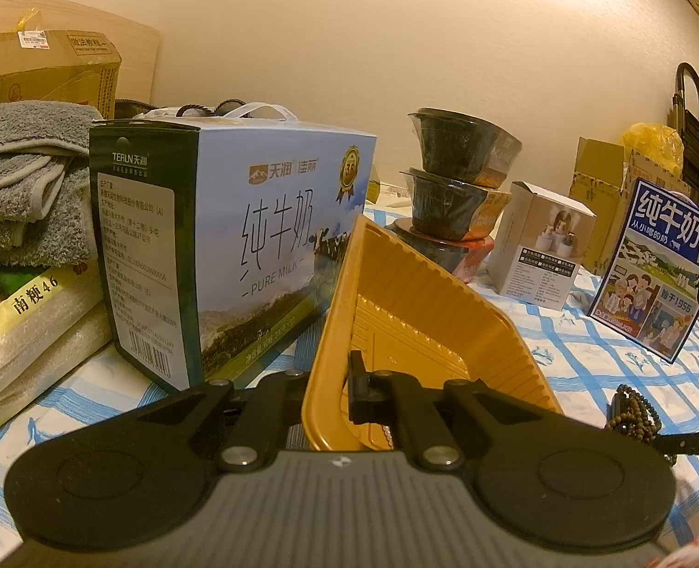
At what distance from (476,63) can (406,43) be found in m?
0.270

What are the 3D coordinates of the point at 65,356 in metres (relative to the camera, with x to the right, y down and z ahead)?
(-0.225, 0.060, 0.199)

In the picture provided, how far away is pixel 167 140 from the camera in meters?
0.145

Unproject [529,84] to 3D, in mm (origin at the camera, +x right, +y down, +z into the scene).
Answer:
(709, -766, 1037)

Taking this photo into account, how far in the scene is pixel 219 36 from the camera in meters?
0.947

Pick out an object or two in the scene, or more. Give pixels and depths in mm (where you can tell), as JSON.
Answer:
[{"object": "rice bag", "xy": [32, 313]}, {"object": "large milk carton", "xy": [239, 257], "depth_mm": 204}, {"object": "yellow plastic tray", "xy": [419, 304], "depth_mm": 342}]

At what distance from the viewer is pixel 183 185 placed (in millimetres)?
150

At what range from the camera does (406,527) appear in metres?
0.043

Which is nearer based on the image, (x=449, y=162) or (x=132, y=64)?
(x=449, y=162)

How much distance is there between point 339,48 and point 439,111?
0.874 meters

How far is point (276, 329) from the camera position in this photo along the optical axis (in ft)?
0.933

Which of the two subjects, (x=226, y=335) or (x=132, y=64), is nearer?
(x=226, y=335)

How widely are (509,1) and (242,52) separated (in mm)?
1051

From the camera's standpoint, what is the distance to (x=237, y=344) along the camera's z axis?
0.233 meters

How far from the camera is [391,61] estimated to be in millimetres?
1025

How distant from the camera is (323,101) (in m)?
1.092

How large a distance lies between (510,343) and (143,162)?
0.338 meters

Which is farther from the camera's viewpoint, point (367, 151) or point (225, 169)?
point (367, 151)
